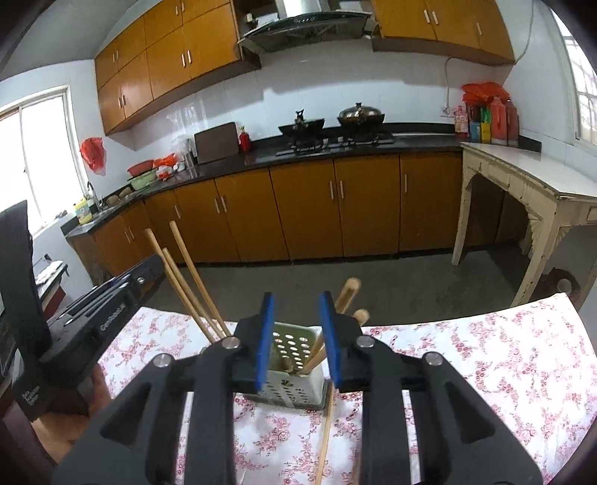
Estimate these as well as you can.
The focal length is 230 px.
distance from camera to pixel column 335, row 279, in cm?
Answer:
146.9 centimetres
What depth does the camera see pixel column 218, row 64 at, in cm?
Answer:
113.6 centimetres
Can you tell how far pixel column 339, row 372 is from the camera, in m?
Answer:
0.069 metres
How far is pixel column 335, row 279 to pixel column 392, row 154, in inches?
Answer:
33.7 inches
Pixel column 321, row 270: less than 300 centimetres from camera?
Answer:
yes
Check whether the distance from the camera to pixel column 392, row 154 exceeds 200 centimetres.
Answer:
no
